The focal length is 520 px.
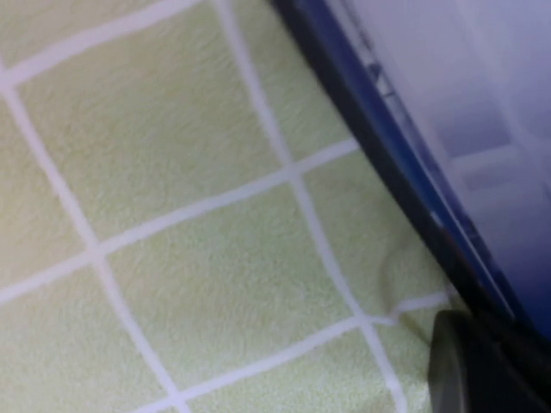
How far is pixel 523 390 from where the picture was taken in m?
0.078

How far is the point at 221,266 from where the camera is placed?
12.7 centimetres

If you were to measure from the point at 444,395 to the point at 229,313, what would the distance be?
0.174ft

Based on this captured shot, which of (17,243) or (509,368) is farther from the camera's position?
(17,243)

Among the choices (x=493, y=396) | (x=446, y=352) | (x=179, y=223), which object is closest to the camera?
(x=493, y=396)

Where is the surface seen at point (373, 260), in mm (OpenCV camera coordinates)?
(24, 11, 126)

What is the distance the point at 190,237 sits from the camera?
12.6 centimetres

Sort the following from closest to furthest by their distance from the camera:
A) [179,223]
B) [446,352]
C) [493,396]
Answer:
1. [493,396]
2. [446,352]
3. [179,223]

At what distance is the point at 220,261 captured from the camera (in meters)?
0.127

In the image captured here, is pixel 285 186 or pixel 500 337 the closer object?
pixel 500 337

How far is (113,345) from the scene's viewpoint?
132 mm

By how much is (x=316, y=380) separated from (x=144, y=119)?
3.06 inches

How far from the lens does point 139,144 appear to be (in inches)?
4.75

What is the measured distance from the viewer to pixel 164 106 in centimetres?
11.9

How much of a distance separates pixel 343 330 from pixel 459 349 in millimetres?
41

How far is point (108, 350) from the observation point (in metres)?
0.133

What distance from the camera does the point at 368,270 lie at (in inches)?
5.00

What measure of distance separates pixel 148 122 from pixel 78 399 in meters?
0.074

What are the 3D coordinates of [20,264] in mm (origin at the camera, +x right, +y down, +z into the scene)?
(-61, 12, 127)

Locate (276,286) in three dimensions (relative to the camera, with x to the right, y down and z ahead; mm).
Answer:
(1, 18, 128)
